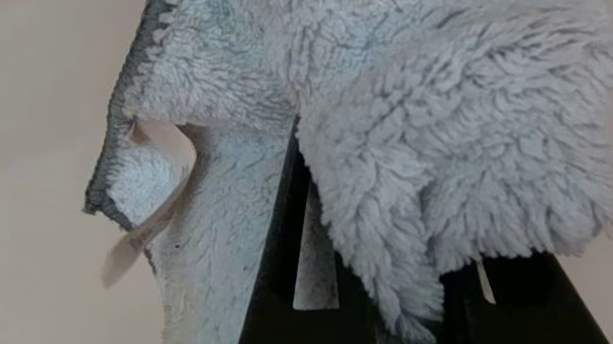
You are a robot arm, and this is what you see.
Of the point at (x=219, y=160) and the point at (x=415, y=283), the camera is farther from the point at (x=219, y=160).
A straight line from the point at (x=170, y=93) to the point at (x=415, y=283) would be 6 centimeters long.
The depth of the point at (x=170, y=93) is 12 centimeters.
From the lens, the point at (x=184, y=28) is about 12 centimeters away.
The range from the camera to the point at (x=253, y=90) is 12 centimeters.
